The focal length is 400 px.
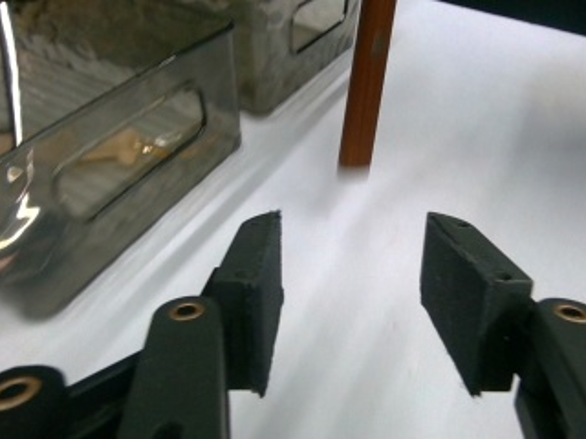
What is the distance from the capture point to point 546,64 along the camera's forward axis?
34.8 centimetres

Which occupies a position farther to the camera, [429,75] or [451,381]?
[429,75]

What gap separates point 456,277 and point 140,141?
21.1 centimetres

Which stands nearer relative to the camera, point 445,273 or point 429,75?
point 445,273

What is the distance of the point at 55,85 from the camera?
0.971ft

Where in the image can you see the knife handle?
[367, 83]

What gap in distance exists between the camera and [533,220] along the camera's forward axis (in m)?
0.225

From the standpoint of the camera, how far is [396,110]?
292mm

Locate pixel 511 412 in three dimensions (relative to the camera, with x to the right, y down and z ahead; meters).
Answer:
(0.090, 0.079, 0.156)

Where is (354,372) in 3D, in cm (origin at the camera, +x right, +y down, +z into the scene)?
(2.6, 6.5, 16.7)

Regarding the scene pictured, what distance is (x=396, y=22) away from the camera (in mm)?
387

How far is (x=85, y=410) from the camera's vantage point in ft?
0.206

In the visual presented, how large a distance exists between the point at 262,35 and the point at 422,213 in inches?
5.46

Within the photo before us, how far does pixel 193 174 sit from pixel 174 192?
0.049 feet

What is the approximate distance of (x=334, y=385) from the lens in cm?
16.3

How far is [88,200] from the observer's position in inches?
8.78

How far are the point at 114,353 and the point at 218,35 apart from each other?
0.499 feet

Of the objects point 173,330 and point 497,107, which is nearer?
point 173,330
